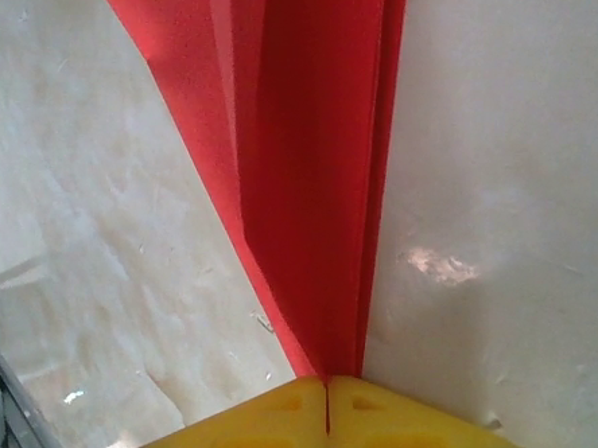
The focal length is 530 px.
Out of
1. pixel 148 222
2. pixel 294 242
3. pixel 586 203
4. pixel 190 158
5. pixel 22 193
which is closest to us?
pixel 586 203

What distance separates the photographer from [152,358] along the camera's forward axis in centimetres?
15.2

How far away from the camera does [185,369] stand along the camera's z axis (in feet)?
0.454

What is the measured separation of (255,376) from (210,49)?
0.068 m

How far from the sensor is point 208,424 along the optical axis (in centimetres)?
7.4

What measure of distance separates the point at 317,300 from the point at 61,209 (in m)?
0.126

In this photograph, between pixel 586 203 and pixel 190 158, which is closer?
pixel 586 203

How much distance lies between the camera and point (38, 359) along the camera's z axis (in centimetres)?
24.0

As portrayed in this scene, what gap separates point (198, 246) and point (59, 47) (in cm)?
8.4

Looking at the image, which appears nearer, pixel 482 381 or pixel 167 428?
pixel 482 381

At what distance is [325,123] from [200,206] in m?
0.046

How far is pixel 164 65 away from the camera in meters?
0.116

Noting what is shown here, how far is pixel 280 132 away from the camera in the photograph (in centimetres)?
8.9

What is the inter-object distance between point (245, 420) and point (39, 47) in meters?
0.149

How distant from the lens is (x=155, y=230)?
5.36 inches

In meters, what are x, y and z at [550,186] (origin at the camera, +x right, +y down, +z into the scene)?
(0.030, -0.004, 0.061)

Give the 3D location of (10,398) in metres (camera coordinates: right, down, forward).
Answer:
(-0.157, 0.095, 0.296)

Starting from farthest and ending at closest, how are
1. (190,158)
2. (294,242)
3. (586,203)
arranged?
(190,158), (294,242), (586,203)

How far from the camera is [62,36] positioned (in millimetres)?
156

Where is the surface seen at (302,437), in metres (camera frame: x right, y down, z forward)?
(0.000, 0.028, 0.070)

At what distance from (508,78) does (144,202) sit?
0.100 m

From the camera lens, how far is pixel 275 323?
0.346ft

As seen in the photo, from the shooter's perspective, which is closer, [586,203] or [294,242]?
[586,203]
